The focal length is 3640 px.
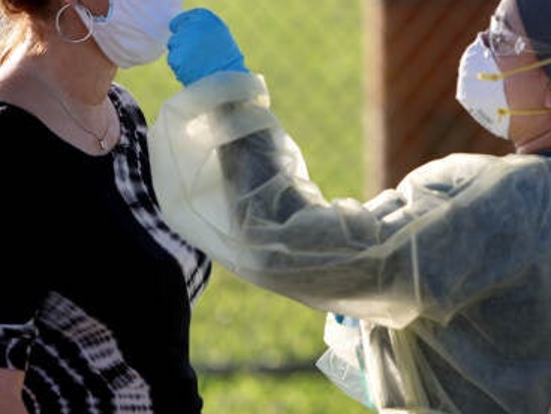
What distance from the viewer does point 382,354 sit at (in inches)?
212

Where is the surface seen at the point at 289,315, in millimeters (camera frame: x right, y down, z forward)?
(55, 419, 14056)

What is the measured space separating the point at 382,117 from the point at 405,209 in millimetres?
6648

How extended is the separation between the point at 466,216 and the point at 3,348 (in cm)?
65

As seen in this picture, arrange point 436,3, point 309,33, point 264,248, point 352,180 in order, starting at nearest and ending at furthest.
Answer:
point 264,248, point 436,3, point 352,180, point 309,33

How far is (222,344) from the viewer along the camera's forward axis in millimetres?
13525

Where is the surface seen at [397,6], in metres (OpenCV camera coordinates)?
(0.39, -0.63, 11.52)

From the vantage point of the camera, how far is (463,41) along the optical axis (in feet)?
37.4

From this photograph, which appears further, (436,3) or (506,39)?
(436,3)

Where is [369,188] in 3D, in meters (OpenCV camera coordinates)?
(0.33, -0.07, 12.71)

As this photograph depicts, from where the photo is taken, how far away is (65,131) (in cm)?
522

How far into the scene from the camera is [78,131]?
17.4 ft

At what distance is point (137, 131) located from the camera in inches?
226

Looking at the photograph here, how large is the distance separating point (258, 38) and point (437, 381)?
58.8 feet

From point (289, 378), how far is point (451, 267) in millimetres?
7447

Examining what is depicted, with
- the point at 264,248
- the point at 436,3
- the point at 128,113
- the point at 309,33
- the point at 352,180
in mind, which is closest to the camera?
the point at 264,248

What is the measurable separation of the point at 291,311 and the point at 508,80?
895 centimetres

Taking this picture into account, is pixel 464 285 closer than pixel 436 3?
Yes

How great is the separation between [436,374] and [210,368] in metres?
6.50

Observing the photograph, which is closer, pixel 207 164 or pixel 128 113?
pixel 207 164

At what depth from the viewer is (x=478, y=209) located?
16.3ft

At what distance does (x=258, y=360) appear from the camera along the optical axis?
1285 cm

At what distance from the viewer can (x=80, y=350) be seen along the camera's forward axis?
16.8 feet
